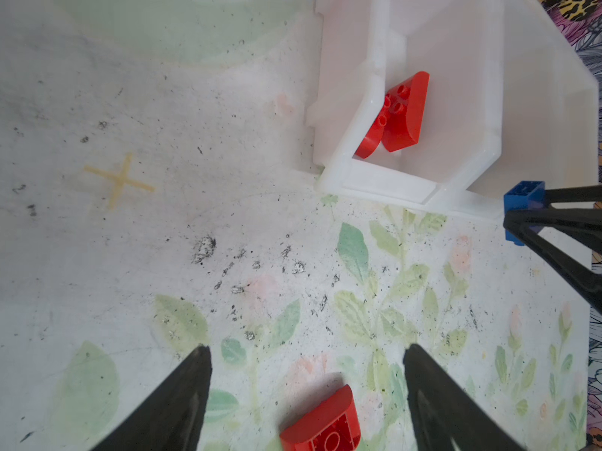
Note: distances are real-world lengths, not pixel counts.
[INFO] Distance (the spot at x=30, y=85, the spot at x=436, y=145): 25.7 cm
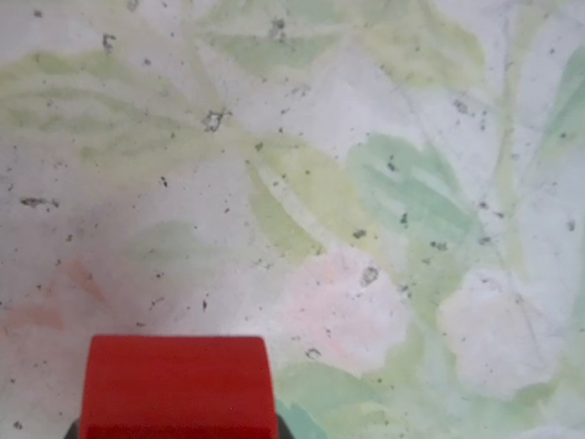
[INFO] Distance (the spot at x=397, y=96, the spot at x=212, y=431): 9.0 cm
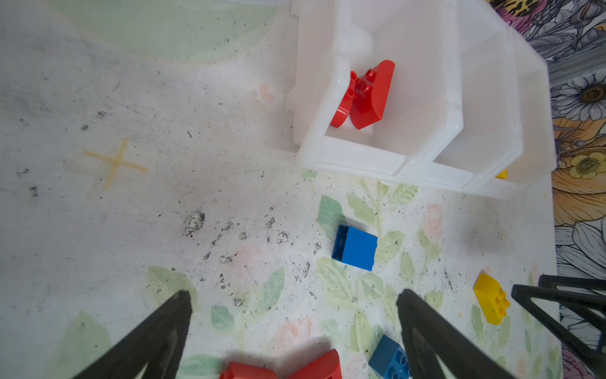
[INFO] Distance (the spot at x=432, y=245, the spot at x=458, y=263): 6.2 cm
